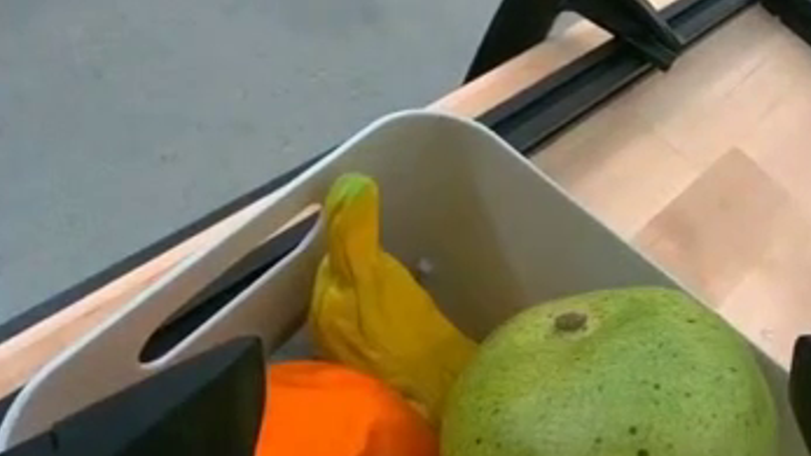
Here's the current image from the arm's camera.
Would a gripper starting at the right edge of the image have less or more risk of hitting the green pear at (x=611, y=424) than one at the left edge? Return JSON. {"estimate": "more"}
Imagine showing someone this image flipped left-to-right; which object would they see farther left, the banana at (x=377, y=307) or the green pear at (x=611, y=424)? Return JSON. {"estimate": "the green pear"}
